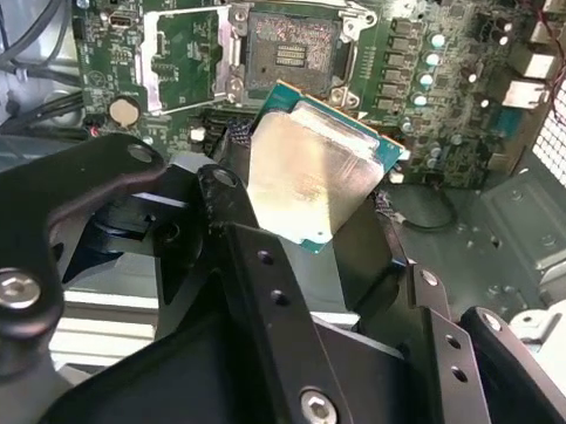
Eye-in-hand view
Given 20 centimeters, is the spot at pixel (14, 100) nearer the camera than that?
No.

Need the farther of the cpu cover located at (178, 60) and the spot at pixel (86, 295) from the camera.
cpu cover located at (178, 60)

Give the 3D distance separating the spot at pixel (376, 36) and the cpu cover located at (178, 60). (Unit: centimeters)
13.1

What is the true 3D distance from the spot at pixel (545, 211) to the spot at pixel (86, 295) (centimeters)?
26.0

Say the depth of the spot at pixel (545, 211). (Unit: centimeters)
27.4

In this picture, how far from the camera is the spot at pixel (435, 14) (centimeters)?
29.3

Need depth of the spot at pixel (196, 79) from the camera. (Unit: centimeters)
31.7

